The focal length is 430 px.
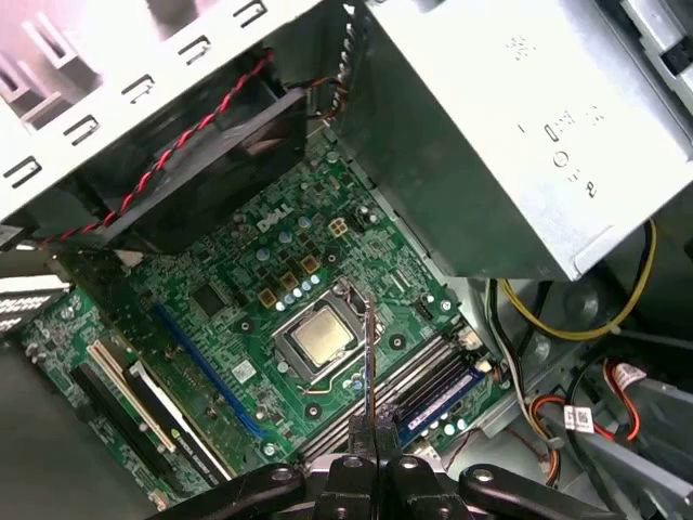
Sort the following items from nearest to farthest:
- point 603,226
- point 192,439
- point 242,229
point 603,226 < point 192,439 < point 242,229

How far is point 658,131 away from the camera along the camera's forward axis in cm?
17.1

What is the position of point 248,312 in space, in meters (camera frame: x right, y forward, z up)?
(-0.067, 0.293, -0.033)

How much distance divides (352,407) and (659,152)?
0.744 ft

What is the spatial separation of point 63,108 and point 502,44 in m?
0.253

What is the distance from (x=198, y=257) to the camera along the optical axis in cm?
28.9

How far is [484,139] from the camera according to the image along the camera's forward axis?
0.539 ft

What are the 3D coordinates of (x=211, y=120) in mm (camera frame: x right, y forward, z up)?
(-46, 146, 49)

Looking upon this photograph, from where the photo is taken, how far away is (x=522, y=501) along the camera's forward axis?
9.6cm

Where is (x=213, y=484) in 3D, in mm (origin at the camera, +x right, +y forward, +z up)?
(-69, 220, -114)

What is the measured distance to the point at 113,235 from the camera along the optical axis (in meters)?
0.148

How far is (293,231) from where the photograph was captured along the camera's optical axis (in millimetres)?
297

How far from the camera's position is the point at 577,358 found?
321mm

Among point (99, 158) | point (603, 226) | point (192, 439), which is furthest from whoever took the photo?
point (192, 439)

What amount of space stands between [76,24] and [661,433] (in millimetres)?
477

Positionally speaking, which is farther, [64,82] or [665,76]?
[64,82]

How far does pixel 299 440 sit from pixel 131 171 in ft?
0.704

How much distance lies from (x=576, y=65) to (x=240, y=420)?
26.4 centimetres

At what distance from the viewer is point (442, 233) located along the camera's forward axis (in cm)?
26.0

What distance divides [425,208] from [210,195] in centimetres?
12.5

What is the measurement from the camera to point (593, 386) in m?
0.314

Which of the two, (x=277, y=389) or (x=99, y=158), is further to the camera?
(x=277, y=389)
